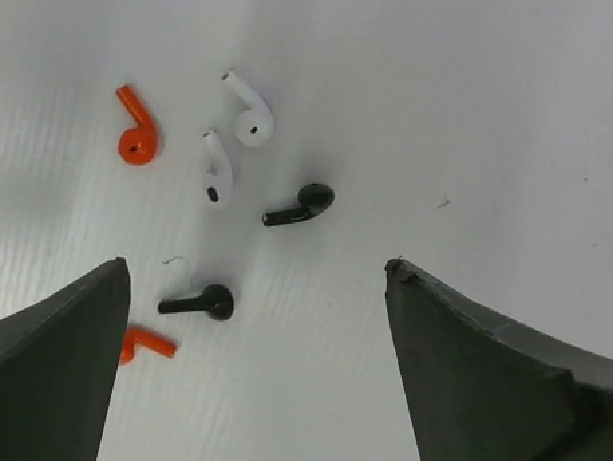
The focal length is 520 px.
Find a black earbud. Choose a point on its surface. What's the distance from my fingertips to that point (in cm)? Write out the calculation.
Where the fingertips would meet: at (257, 270), depth: about 14.9 cm
Black earbud: at (315, 196), depth: about 22.3 cm
Ahead = object depth - fingertip depth = 22.3 - 14.9 = 7.4 cm
Right of the fingertips: about 2.4 cm
Down from the fingertips: about -2.3 cm
Total distance = sqrt(ahead^2 + right^2 + down^2) = sqrt(7.4^2 + 2.4^2 + (-2.3)^2) = 8.1 cm
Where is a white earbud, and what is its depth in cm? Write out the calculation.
Pixel: (256, 125)
Opposite edges: (244, 82), (259, 147)
Apparent span = sqrt((259 - 244)^2 + (147 - 82)^2) = 67 px
Actual span: about 2.8 cm
Distance from the camera = focal length * actual span / apparent span = 520 * 2.8 / 67 = 21.7 cm
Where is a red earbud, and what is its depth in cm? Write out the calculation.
Pixel: (139, 141)
Opposite edges: (137, 94), (139, 165)
Apparent span = sqrt((139 - 137)^2 + (165 - 94)^2) = 71 px
Actual span: about 3.0 cm
Distance from the camera = focal length * actual span / apparent span = 520 * 3.0 / 71 = 22.0 cm
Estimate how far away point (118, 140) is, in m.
0.218
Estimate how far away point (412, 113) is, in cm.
23.2
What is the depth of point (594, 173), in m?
0.247
